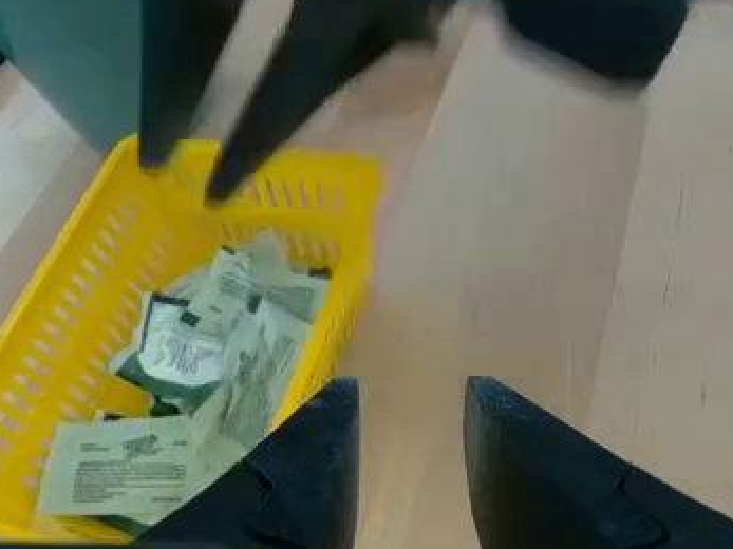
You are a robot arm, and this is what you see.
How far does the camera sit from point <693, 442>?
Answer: Around 8.8 inches
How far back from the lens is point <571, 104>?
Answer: Around 12.4 inches
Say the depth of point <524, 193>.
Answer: Around 11.5 inches
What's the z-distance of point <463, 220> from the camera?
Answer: Around 11.4 inches
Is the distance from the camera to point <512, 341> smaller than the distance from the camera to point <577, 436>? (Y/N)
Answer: N
